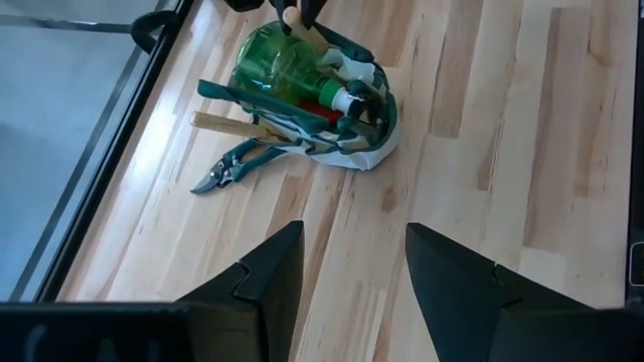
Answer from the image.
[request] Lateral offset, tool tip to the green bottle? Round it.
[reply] Left 0.06 meters
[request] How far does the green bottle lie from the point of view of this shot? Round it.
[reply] 0.35 meters
